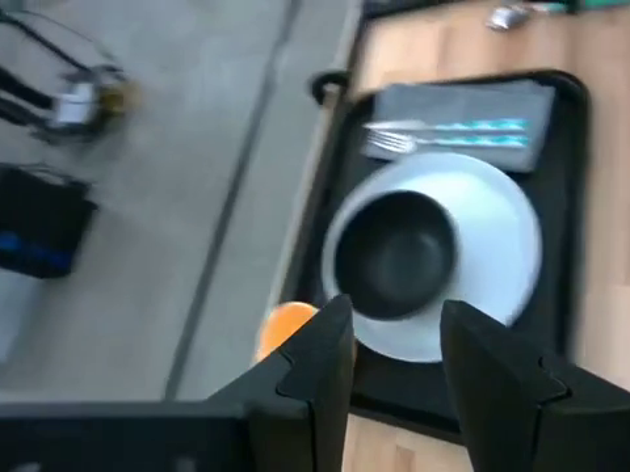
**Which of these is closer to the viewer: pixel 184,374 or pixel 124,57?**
pixel 184,374

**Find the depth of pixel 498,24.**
0.58 metres

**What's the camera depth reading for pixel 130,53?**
3.12 metres

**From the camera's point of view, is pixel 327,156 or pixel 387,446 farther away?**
pixel 327,156

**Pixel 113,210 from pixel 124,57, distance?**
1.30 metres

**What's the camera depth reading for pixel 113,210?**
2.52 metres

